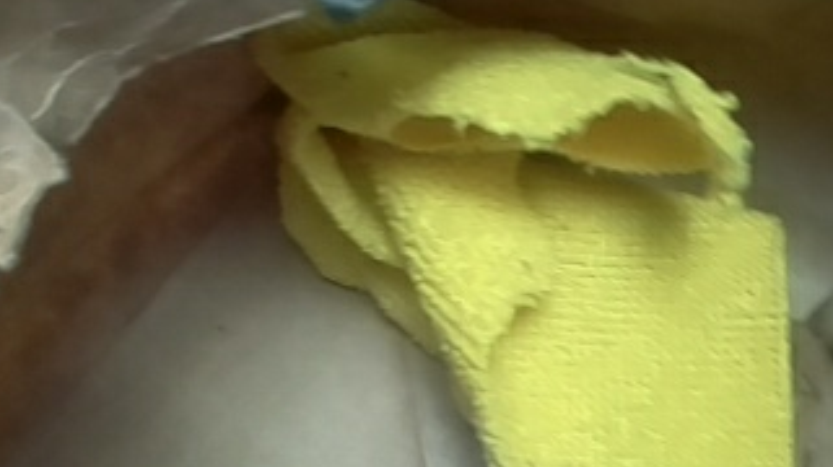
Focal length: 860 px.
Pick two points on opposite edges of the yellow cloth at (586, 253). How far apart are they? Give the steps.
Actual span ≈ 8.0 cm
Edge pixels: (319, 269), (783, 243)
Span in the image = √((783 - 319)² + (269 - 243)²) = 465 px
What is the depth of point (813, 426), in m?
0.143
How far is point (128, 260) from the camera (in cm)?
15.6
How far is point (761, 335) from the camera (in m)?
0.136
